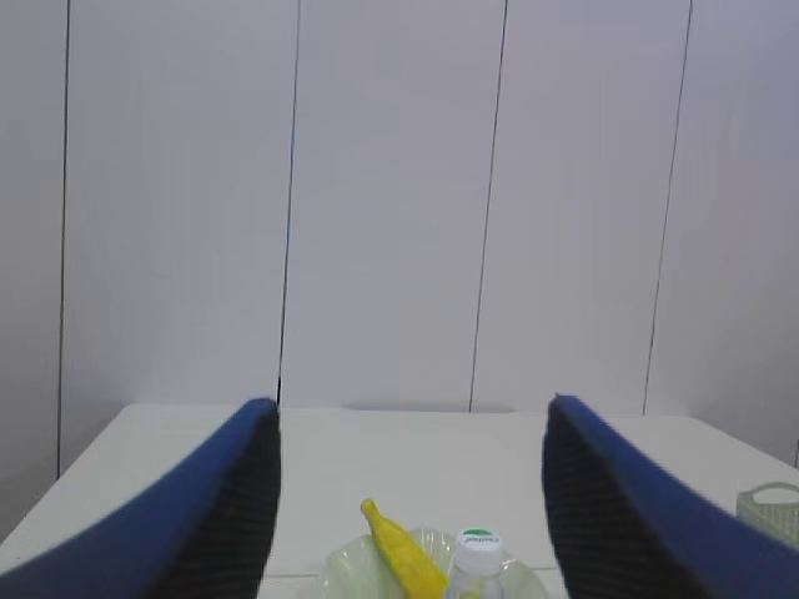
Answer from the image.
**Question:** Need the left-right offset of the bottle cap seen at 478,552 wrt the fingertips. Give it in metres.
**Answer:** Right: 0.05m.

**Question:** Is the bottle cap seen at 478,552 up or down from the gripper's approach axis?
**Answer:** Down.

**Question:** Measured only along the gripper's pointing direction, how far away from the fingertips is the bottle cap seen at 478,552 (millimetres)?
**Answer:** 201mm.

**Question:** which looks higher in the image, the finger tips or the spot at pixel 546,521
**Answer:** The finger tips.

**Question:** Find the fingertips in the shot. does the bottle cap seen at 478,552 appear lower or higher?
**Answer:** Lower.

